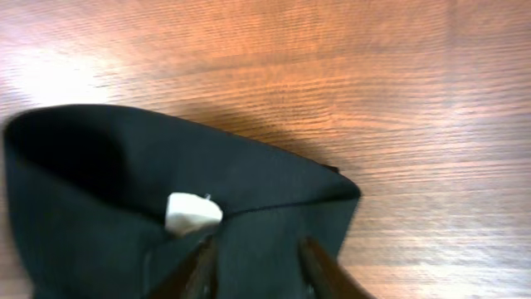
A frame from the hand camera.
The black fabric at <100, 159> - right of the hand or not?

Nope

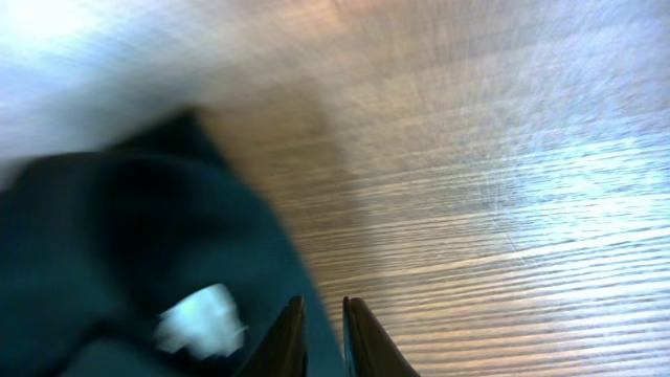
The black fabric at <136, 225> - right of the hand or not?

Nope

